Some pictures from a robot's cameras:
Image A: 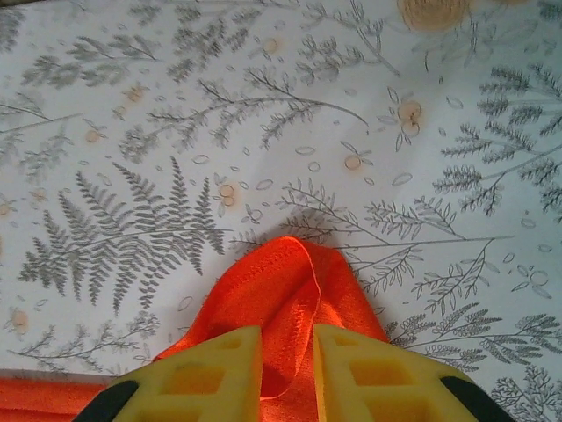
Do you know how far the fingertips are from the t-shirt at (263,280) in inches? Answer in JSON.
{"result_in": 3.8}

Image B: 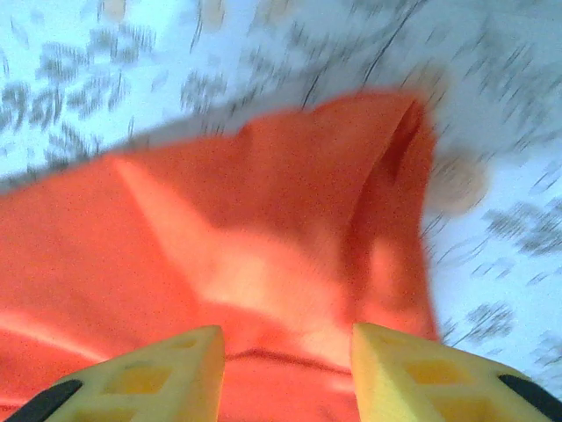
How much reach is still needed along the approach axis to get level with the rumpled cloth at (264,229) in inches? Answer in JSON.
{"result_in": 1.7}

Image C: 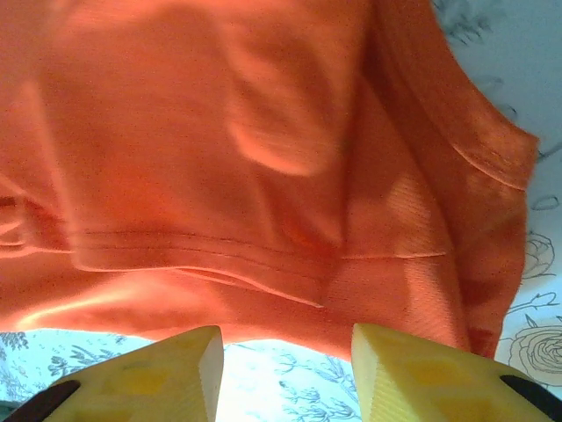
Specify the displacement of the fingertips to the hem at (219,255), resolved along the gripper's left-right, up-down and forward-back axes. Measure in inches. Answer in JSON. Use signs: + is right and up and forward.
{"right_in": -1.0, "up_in": 0.0, "forward_in": 1.7}

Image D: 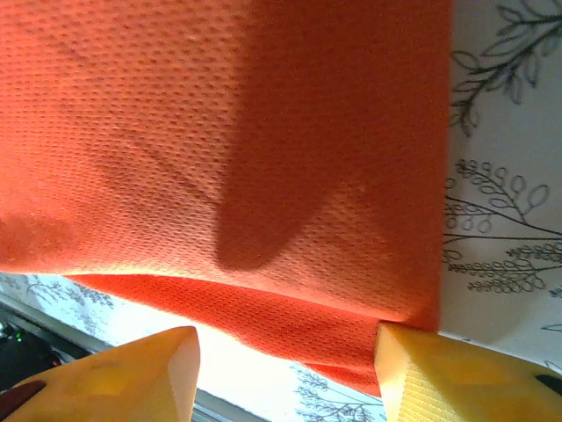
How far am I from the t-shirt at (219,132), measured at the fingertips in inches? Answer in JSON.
{"result_in": 2.3}

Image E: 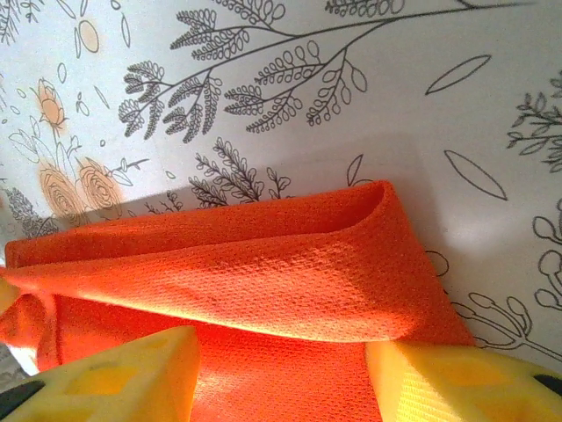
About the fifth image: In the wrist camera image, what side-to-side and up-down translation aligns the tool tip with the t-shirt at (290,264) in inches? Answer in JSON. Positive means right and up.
{"right_in": 0.0, "up_in": 1.0}

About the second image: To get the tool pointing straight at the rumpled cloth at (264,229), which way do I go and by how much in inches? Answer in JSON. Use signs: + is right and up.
{"right_in": -0.3, "up_in": 0.5}

